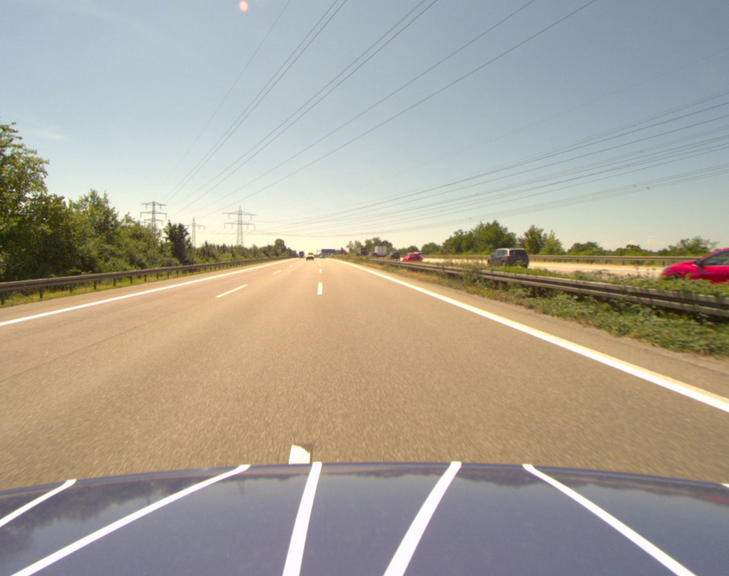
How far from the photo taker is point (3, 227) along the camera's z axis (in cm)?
1818

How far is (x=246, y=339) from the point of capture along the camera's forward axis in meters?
7.86

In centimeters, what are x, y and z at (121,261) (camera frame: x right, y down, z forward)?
(-1762, -191, 2752)

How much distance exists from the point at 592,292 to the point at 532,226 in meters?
53.4

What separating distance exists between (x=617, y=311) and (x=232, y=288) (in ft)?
49.4

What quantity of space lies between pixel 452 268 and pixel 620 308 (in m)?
11.1

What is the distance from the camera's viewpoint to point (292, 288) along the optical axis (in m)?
18.8

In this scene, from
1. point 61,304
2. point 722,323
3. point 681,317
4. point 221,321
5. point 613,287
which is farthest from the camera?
point 61,304

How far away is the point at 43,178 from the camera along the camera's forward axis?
2060cm

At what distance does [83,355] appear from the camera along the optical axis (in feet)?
21.8

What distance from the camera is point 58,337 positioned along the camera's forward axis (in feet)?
27.1

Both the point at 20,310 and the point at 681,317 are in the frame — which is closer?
the point at 681,317

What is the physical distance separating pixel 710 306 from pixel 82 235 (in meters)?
30.4

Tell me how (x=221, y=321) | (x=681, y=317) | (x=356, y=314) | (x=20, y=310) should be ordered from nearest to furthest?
(x=681, y=317), (x=221, y=321), (x=356, y=314), (x=20, y=310)

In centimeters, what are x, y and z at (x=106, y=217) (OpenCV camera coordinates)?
(-2015, -543, 2929)

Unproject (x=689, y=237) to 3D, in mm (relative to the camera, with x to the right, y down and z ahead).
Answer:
(24725, -4083, 34818)

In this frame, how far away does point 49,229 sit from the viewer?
21.3 meters

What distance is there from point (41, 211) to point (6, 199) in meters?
1.98

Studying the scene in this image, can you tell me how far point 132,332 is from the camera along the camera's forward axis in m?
8.56

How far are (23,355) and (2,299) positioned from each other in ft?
40.2

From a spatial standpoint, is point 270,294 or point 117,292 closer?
point 270,294

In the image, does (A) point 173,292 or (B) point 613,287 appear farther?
(A) point 173,292

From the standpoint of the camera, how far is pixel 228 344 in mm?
7398
